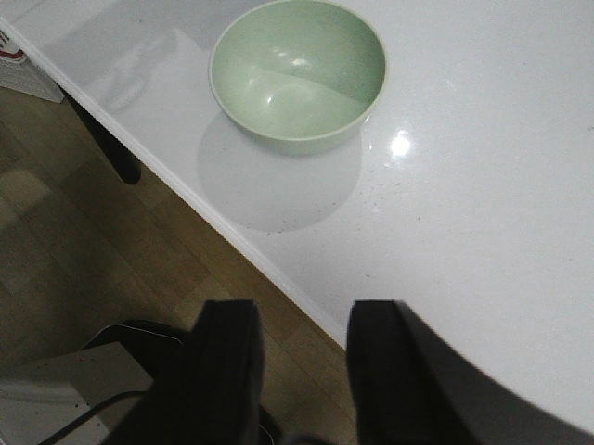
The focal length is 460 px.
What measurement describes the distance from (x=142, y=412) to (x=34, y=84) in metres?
1.492

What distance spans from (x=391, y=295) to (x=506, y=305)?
0.262 ft

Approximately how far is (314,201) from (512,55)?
0.229m

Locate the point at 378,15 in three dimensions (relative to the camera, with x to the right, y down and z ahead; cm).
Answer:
(8.0, -18.6, 43.6)

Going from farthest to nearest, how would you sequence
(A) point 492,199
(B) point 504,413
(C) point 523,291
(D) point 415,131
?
(D) point 415,131
(A) point 492,199
(C) point 523,291
(B) point 504,413

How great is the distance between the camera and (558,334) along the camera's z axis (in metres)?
0.315

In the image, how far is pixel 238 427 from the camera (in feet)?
0.235

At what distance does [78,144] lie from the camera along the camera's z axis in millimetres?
1318

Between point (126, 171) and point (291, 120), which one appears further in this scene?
point (126, 171)

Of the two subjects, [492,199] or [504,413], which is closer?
[504,413]

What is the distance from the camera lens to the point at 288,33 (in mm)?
383

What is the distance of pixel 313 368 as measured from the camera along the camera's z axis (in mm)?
1047

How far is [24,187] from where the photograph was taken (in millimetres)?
1265

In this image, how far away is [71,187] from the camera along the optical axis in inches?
49.64

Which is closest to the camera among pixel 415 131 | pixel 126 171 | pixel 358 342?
pixel 358 342

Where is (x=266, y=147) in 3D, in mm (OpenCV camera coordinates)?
(-21, -49, 350)

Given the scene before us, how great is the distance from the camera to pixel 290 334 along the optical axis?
3.533 ft

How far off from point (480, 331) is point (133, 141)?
308 millimetres

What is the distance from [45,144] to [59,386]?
2.960 ft

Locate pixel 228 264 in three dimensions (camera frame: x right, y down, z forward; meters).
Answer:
(-0.165, 0.134, 1.152)

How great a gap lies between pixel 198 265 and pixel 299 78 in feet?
2.723

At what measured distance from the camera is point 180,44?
0.428 metres

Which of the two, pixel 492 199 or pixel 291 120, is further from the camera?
pixel 291 120
